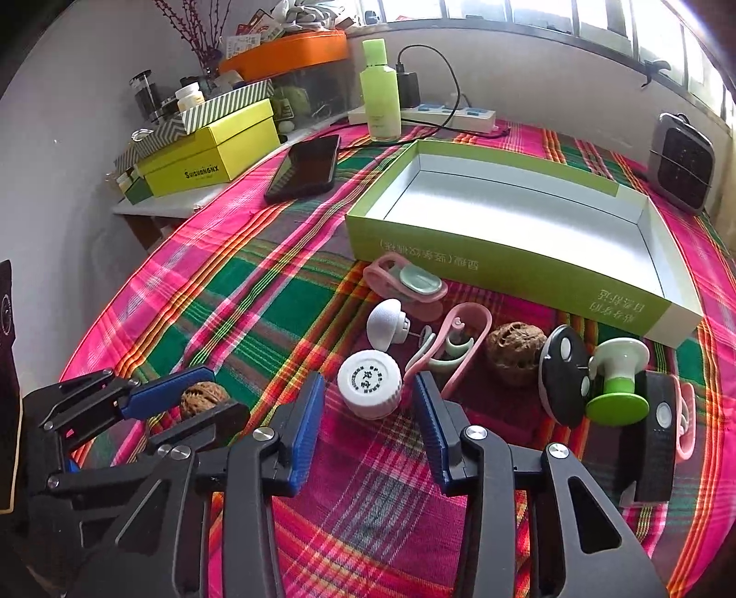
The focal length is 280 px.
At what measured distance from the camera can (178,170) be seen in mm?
363

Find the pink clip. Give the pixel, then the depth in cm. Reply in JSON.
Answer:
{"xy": [459, 341], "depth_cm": 12.7}

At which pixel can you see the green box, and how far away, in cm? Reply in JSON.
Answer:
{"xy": [459, 249], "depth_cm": 14.1}

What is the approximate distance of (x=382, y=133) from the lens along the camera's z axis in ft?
1.100

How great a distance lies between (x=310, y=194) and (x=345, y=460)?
0.792 feet

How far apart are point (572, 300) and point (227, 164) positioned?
434mm

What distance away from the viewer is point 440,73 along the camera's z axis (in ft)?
1.416

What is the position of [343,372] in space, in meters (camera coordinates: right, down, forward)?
(-0.009, 0.027, 0.118)

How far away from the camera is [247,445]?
70 millimetres

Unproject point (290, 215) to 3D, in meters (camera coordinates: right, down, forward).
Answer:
(-0.069, -0.087, 0.246)

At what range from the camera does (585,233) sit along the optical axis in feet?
0.563

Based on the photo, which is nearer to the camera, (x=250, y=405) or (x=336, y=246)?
(x=250, y=405)

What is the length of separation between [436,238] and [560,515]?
134 millimetres

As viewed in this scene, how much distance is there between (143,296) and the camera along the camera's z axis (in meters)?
0.218

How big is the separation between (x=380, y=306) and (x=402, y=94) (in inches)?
17.07

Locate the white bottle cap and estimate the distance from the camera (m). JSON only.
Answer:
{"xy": [370, 384], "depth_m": 0.113}

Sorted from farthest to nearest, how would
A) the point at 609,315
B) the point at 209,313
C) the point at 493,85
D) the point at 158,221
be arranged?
the point at 158,221
the point at 493,85
the point at 209,313
the point at 609,315

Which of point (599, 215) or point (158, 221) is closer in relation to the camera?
point (599, 215)

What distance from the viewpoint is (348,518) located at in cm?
9.3

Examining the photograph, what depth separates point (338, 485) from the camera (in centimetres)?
10.3
